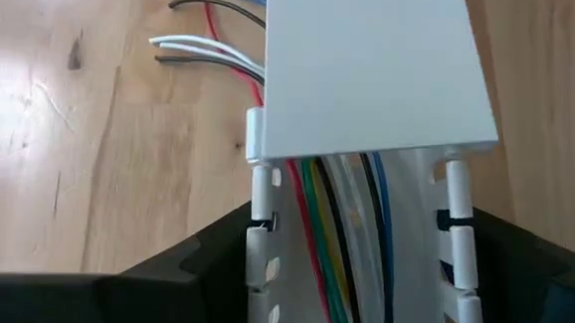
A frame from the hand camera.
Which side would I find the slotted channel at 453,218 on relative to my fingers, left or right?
Right.
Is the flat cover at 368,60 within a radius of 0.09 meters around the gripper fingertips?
yes
